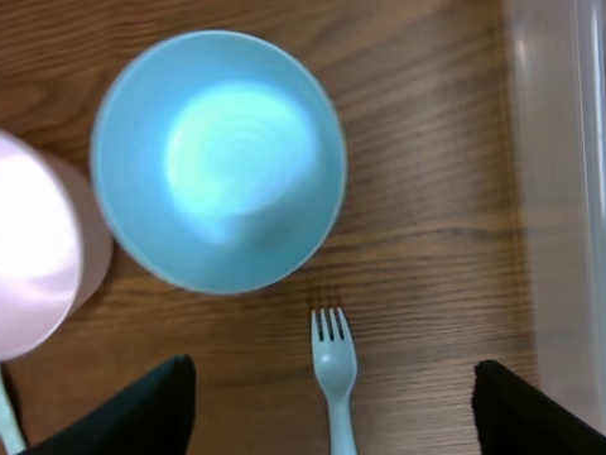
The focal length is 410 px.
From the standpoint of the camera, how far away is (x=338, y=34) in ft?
0.723

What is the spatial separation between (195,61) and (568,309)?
24.1 cm

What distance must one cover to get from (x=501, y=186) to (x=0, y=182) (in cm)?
29.1

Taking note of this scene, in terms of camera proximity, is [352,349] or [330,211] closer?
[330,211]

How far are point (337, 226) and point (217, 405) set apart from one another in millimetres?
136

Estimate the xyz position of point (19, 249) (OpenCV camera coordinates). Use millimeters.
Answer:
(-175, 14, 268)

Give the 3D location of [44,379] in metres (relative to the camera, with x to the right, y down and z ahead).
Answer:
(-0.167, 0.099, 0.279)

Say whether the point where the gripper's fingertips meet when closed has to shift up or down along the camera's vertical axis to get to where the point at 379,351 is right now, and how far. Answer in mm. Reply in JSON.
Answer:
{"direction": "down", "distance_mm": 40}

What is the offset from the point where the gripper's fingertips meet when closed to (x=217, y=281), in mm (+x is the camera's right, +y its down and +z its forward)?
(-51, -6, 122)

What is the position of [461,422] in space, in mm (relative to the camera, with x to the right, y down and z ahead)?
(95, 117, 237)

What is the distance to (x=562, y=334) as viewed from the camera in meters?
0.220

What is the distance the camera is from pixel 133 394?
74 mm

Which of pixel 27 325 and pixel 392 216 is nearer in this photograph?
pixel 392 216

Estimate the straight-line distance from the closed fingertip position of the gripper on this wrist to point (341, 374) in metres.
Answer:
0.152

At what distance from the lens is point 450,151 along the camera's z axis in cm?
21.8

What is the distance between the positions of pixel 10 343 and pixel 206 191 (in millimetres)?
136

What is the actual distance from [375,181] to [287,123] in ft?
0.192

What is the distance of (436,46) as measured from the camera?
0.213 metres

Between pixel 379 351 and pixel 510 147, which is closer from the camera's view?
pixel 510 147

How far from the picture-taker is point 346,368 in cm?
23.6

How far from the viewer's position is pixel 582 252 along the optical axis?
21.3 cm

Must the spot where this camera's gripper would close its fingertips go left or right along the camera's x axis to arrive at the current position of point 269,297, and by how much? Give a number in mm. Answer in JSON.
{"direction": "left", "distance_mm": 26}

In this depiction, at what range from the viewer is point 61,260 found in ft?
0.866

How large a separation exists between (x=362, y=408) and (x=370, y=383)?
1.7cm

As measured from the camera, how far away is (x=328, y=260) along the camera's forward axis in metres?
0.237
